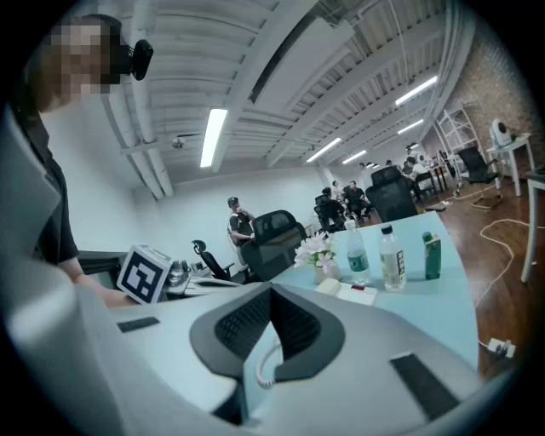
The estimated depth of pixel (x=192, y=154) from the camera is 230 centimetres.
In camera coordinates, pixel (x=171, y=197) has a depth of 236 centimetres.
From the camera's viewpoint, the farther of pixel (x=281, y=153) and pixel (x=214, y=246) is pixel (x=281, y=153).
When pixel (x=257, y=125) and pixel (x=382, y=179) are compared by distance to the camera, the closer is pixel (x=382, y=179).
The depth of pixel (x=377, y=184) is 105 centimetres.
